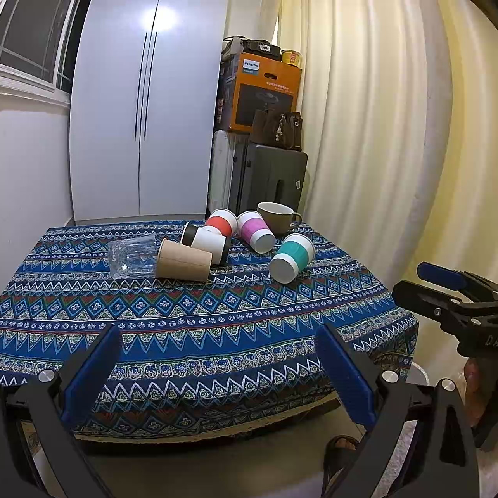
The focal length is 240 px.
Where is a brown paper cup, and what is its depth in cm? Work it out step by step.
Pixel: (183, 261)
Edge pixels: (156, 258), (210, 264)
Apparent size = √((210 - 156)² + (264 - 258)²) = 54 px
Actual size ≈ 8.8 cm
Distance from the camera = focal length × actual size / apparent size = 240 × 8.8 / 54 = 39.1 cm
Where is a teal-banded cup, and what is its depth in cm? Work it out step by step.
Pixel: (291, 257)
Edge pixels: (278, 249), (304, 269)
Apparent size = √((304 - 278)² + (269 - 249)²) = 33 px
Actual size ≈ 6.1 cm
Distance from the camera = focal length × actual size / apparent size = 240 × 6.1 / 33 = 44.4 cm
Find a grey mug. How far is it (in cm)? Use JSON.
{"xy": [278, 218], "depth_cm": 58.8}
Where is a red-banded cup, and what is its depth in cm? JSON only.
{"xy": [221, 222], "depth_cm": 51.6}
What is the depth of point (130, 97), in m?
1.199
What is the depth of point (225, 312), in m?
0.355
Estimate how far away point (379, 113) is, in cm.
72.1
